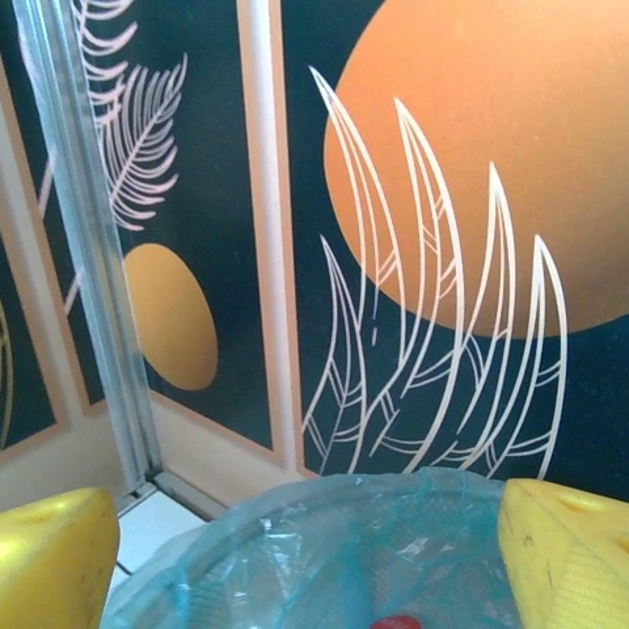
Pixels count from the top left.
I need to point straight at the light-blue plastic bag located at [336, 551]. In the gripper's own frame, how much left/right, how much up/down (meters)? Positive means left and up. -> (-0.019, -0.143)
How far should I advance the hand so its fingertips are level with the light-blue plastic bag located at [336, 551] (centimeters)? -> 10.9
